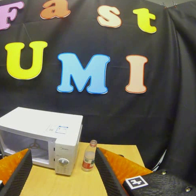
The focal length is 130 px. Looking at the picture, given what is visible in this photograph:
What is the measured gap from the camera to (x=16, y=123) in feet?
1.629

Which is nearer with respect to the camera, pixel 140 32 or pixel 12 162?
pixel 12 162

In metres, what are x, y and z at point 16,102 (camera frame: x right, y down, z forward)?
(-0.599, 0.036, 0.822)

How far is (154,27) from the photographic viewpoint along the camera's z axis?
2.715 ft

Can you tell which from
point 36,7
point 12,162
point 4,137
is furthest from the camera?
point 36,7

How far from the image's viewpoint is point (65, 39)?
0.778 meters

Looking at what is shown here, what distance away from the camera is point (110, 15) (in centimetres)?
77.9

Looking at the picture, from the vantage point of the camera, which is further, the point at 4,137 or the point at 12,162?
the point at 4,137

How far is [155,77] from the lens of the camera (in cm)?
88.2

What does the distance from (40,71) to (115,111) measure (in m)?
0.610

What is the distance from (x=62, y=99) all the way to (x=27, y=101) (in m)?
0.269

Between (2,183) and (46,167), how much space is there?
1.996ft

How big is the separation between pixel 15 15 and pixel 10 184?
1168 millimetres

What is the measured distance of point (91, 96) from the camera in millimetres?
874

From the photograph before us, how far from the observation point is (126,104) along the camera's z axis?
2.954 feet

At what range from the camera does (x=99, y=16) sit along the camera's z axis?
2.530 feet

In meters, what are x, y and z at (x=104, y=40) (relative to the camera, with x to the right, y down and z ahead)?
(0.067, -0.443, 0.812)

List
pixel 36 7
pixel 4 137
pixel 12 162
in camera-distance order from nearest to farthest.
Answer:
pixel 12 162 < pixel 4 137 < pixel 36 7

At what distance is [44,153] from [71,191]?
275 mm

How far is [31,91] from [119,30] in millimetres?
819

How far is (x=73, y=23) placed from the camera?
760mm

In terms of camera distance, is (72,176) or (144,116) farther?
(144,116)

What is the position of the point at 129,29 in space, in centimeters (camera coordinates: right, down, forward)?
(27.0, -56.5, 81.5)
